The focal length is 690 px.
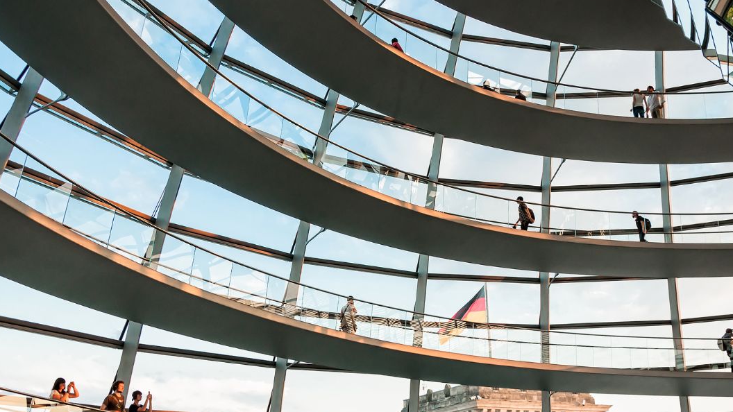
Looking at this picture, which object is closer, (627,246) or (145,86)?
(145,86)

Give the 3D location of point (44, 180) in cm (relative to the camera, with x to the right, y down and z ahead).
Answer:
(-656, -52, 1412)

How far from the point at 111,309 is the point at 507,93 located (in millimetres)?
13060

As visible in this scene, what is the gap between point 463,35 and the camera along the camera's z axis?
2357cm

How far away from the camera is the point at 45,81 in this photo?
567 inches

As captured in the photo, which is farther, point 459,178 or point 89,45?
point 459,178

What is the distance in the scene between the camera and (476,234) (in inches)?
739

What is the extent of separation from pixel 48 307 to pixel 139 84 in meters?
4.98

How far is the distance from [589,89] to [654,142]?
2515 mm

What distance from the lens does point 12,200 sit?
34.9 ft

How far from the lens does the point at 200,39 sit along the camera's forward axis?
18.0m

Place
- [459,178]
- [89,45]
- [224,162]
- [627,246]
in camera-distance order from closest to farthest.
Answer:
[89,45], [224,162], [627,246], [459,178]

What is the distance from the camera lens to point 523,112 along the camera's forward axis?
62.7 feet

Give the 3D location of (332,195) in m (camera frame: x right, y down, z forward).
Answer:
(-0.84, -0.25, 17.28)

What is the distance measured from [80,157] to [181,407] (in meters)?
6.10

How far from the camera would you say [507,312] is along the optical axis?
21.5 meters

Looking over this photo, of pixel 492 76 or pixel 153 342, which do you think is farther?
pixel 492 76

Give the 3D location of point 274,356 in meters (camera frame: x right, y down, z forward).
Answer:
(-2.36, 3.88, 17.76)

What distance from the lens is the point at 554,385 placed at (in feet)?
63.4

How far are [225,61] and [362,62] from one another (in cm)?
395

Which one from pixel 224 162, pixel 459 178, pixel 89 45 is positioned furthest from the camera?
pixel 459 178

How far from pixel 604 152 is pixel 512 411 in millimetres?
8362

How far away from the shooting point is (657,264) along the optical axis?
2017cm
